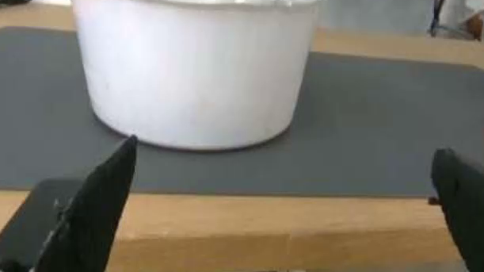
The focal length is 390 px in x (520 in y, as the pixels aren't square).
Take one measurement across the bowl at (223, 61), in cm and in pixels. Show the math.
Physical span ~ 18.4 cm
Opposite edges: (78, 43), (304, 71)
Span in pixels = sqrt((304 - 78)**2 + (71 - 43)**2) = 228 px
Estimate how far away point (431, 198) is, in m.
0.290
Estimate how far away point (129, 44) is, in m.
0.266
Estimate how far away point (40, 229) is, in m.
0.084
